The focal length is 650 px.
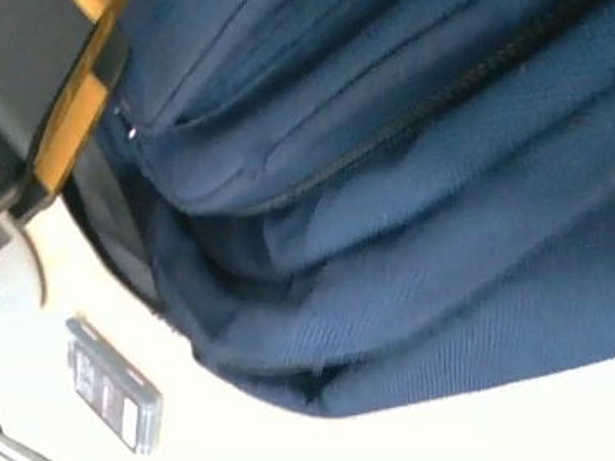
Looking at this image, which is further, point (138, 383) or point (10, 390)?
point (10, 390)

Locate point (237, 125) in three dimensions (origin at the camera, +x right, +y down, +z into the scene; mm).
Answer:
(-18, -27, 169)

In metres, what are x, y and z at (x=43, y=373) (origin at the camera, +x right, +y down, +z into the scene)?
(-0.193, 0.105, 0.452)

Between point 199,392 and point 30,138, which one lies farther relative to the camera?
point 199,392

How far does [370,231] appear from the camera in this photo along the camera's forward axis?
15.5 cm

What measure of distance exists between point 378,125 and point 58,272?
11.77 inches

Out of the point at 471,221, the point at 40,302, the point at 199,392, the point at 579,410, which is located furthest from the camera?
the point at 40,302

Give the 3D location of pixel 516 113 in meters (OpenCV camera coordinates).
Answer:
(0.038, -0.021, 0.128)

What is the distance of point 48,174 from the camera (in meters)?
0.213

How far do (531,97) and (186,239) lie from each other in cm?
12.0

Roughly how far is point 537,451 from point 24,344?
38.0cm

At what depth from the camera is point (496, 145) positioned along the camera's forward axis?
0.131 m

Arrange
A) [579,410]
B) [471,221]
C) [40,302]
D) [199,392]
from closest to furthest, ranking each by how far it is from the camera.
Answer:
[471,221], [579,410], [199,392], [40,302]

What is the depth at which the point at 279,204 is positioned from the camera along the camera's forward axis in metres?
0.173

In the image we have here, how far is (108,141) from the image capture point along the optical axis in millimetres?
247

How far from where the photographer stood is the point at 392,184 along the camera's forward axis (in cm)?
14.6

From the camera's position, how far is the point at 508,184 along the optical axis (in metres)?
0.133

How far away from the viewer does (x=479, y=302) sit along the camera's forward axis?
0.147 m

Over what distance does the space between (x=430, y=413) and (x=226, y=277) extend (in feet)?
0.296

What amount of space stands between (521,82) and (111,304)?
0.284 metres

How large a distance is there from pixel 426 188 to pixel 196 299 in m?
0.086

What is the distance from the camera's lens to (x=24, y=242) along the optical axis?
395 mm

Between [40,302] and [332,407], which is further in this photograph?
[40,302]
